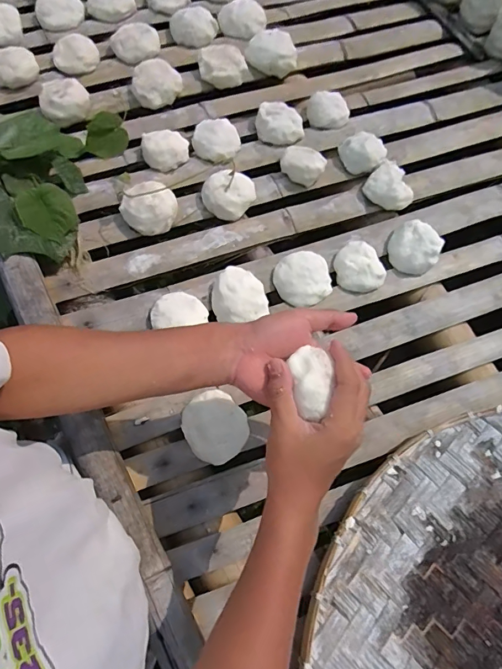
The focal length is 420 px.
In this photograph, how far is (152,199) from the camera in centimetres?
61.9

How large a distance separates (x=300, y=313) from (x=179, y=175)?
42.0 centimetres

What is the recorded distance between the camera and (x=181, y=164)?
2.334ft

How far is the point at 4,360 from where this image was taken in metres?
0.324

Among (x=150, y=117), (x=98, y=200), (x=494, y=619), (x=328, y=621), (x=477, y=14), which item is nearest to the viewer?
(x=328, y=621)

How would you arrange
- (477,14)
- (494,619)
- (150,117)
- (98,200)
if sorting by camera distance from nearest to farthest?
(494,619), (98,200), (150,117), (477,14)

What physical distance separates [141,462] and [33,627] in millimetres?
324

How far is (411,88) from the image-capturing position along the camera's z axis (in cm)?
88.4

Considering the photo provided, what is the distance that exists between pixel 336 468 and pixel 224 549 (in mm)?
226

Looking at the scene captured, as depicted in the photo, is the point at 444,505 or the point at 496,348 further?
the point at 496,348

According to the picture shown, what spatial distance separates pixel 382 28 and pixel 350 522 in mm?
962

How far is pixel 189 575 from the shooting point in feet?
1.603

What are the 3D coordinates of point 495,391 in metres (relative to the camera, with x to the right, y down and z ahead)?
(0.344, 0.085, 0.648)

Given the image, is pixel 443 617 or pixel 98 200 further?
pixel 98 200

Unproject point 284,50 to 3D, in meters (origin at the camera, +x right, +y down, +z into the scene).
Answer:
(0.054, -0.515, 0.805)

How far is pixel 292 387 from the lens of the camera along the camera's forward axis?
15.50 inches

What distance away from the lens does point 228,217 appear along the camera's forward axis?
0.683m

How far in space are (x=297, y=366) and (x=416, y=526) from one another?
0.301 meters

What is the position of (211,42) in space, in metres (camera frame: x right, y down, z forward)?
(-0.082, -0.547, 0.816)

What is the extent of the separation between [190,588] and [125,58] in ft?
2.882

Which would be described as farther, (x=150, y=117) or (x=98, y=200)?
(x=150, y=117)

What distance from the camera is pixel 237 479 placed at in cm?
54.1

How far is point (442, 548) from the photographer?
543 mm
